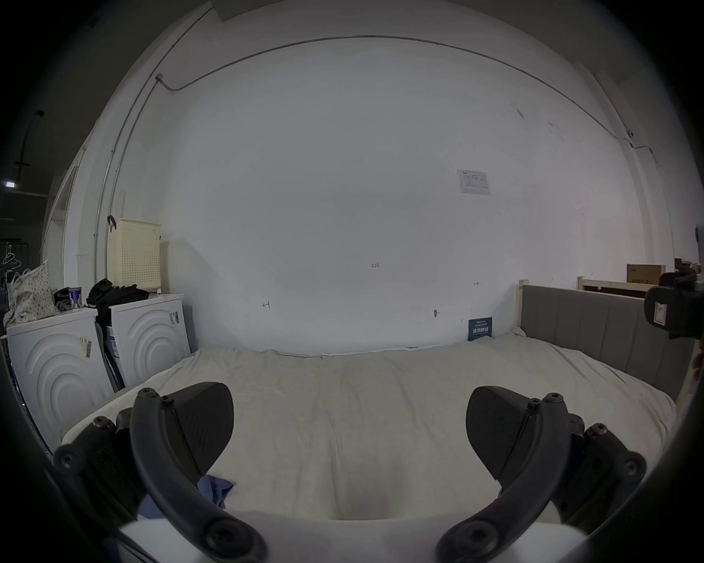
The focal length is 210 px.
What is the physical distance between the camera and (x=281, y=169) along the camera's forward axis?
3.686ft

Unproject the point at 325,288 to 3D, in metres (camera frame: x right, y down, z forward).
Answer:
(-0.151, 0.033, 1.153)

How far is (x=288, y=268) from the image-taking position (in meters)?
1.16

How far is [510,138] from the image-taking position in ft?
3.40

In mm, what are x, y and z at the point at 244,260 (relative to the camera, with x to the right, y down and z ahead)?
(-660, -138, 1167)

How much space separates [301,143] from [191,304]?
1334 mm

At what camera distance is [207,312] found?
119.9 centimetres

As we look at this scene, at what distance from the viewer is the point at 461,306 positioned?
1130 mm

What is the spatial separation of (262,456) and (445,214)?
1.34 m

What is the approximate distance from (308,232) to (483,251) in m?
1.05

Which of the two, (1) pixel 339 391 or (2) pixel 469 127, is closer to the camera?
(1) pixel 339 391

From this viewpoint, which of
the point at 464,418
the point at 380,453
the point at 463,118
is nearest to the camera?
the point at 380,453

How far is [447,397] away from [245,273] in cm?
121.4

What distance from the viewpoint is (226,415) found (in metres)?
0.07

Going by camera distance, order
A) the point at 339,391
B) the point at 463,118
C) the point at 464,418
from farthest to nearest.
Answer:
1. the point at 463,118
2. the point at 339,391
3. the point at 464,418

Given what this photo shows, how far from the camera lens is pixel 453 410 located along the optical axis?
50.7 cm

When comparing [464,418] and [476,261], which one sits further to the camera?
[476,261]

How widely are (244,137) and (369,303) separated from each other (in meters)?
1.43

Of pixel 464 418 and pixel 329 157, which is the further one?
pixel 329 157

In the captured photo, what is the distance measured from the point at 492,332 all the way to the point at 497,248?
0.53 metres

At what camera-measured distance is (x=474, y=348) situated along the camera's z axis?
95.2 centimetres

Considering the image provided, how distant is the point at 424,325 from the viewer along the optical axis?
1142 millimetres

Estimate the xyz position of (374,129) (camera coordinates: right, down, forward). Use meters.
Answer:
(0.142, -0.965, 1.084)
